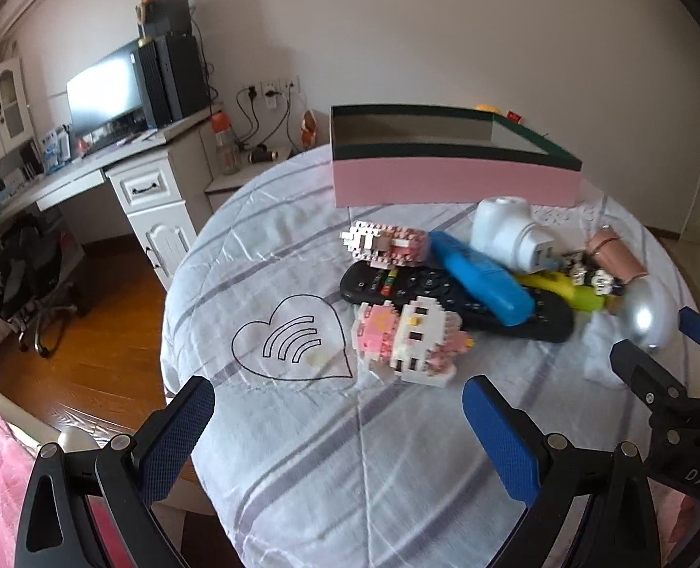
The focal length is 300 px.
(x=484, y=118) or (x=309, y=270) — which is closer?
(x=309, y=270)

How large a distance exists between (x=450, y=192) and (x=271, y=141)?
48.59 inches

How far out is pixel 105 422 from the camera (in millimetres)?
739

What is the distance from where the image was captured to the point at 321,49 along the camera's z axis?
0.974 meters

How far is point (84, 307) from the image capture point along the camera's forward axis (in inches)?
46.47

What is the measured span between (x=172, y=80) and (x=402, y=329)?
1169mm

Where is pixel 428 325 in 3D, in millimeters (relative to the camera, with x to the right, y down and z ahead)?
(35, 19, 130)

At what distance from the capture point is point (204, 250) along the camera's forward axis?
0.224 metres

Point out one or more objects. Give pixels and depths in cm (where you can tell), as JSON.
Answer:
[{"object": "pink box", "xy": [449, 183], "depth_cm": 25.3}, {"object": "white plug", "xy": [514, 236], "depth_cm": 15.5}, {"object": "striped tabletop", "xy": [323, 458], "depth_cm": 11.0}, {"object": "copper cup", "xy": [615, 258]}, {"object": "black remote", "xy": [440, 294]}, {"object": "silvery round toy", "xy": [645, 312]}]

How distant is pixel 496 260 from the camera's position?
6.69 inches

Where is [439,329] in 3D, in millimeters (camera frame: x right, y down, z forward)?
(40, 20, 128)

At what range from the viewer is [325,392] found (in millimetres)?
134

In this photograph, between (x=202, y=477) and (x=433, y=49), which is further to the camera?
(x=433, y=49)

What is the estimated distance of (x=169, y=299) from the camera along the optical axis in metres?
0.188

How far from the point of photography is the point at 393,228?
6.60 inches

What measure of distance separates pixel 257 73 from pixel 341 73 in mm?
368

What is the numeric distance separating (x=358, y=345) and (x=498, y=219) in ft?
0.368

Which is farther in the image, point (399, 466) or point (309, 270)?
point (309, 270)
